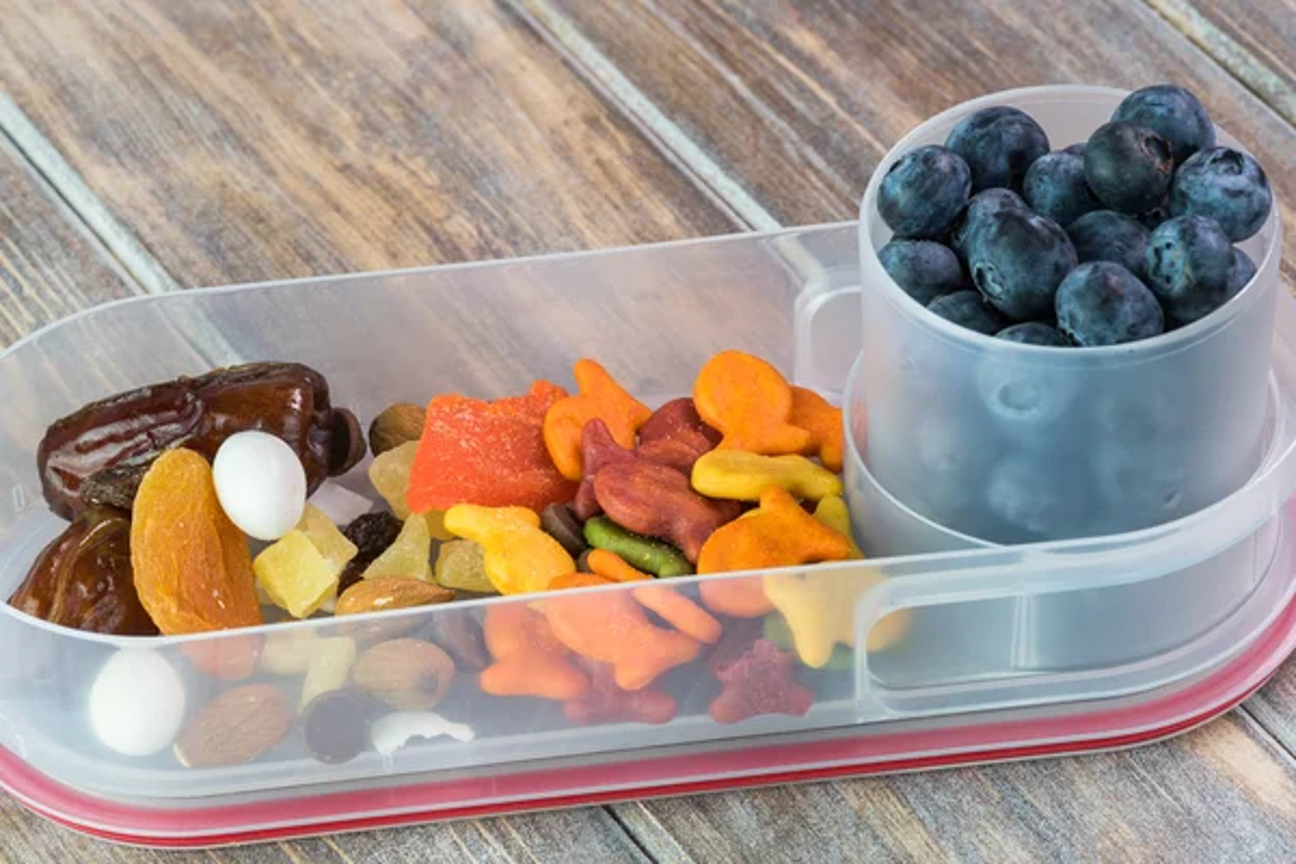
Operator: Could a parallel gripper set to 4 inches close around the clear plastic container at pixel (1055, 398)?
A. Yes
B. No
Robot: A
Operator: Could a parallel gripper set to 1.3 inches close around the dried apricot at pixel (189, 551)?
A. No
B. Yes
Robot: B
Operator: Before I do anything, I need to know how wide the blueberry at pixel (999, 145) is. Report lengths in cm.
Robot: 1.5 centimeters
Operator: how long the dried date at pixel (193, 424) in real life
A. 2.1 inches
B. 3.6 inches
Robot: A
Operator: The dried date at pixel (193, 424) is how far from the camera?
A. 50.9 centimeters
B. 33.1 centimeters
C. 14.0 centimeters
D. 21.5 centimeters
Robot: A
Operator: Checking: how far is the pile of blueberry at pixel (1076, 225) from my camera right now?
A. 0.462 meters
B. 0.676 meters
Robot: A
